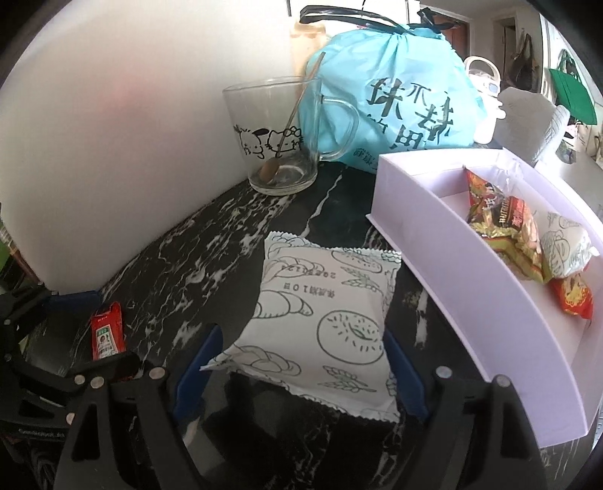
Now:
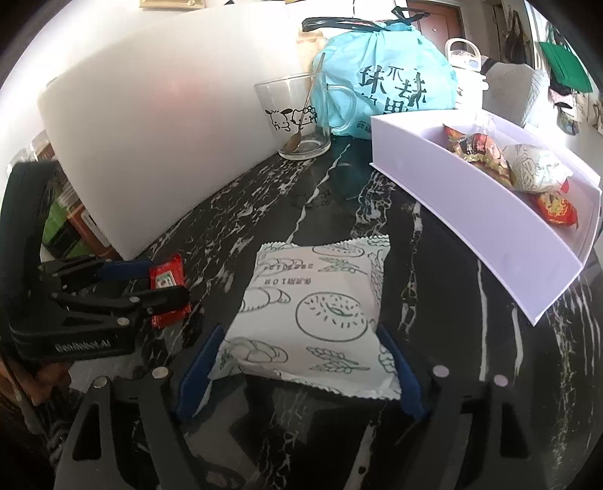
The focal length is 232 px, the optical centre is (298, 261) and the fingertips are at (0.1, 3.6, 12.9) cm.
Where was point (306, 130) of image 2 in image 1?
[287, 156]
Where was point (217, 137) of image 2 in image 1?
[169, 160]
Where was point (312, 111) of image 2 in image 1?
[297, 134]
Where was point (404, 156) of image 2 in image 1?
[415, 221]
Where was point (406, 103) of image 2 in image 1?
[426, 137]
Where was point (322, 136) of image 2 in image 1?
[307, 162]
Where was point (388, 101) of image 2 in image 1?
[403, 130]
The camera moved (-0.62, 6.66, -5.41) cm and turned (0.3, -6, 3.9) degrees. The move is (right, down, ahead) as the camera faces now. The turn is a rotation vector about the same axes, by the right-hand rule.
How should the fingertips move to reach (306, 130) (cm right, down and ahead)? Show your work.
Same point in image 1: (287, 156)
Lens distortion: too large to triangulate
Depth ≈ 24.1 cm
Right of the camera ≈ 0.9 cm
Down from the camera ≈ -15.3 cm
Offset = (right, down, depth) − fingertips = (0.9, -15.3, 24.1) − (0.1, 3.6, 12.9) = (0.8, -18.9, 11.2) cm
If I closed now, would that point be between the fingertips? no
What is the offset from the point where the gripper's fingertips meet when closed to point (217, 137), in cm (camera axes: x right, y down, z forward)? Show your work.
Same point in image 1: (169, 160)
Lens distortion: too large to triangulate
Depth ≈ 23.8 cm
Right of the camera ≈ -9.8 cm
Down from the camera ≈ -14.9 cm
Offset = (right, down, depth) − fingertips = (-9.8, -14.9, 23.8) − (0.1, 3.6, 12.9) = (-9.9, -18.5, 10.9) cm
If I closed now, would that point be between the fingertips? no
